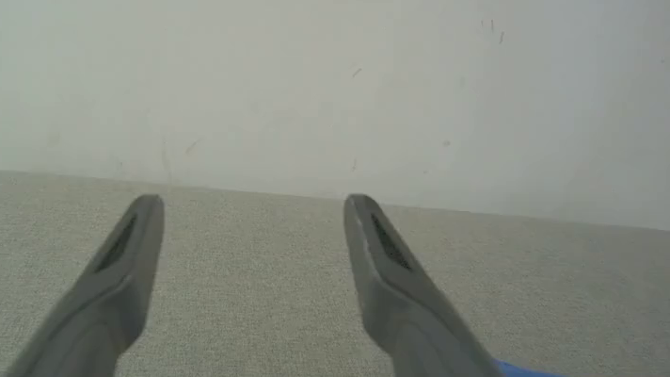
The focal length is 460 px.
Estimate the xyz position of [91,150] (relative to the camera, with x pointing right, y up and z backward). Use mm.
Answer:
(-323, 49, -580)

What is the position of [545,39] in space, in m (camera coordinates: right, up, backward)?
(0.270, 0.194, -0.623)

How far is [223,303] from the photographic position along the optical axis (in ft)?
1.042

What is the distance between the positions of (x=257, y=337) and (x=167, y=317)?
59 millimetres

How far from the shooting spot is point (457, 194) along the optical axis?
2.397 feet

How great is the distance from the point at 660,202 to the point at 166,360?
830 mm

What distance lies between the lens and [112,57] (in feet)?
1.707

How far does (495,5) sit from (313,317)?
1.506ft

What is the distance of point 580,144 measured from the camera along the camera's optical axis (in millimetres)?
727

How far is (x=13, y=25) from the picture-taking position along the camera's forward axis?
47.7 cm

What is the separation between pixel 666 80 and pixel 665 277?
0.365m

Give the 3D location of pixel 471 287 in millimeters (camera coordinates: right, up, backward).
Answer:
(105, -77, -391)

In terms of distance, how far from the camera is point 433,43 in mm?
595

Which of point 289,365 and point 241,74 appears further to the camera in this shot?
point 241,74

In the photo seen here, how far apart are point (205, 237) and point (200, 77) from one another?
0.253m

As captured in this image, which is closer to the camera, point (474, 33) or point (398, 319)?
point (398, 319)

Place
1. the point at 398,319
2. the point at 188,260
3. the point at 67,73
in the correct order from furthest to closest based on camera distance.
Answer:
the point at 67,73 → the point at 188,260 → the point at 398,319

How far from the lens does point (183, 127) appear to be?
1.928 ft

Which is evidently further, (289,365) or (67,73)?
(67,73)

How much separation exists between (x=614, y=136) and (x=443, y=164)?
0.259 metres

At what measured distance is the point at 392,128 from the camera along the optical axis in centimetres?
64.9

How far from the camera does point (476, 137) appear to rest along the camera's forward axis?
2.240 feet

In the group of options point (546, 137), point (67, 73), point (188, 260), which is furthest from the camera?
point (546, 137)
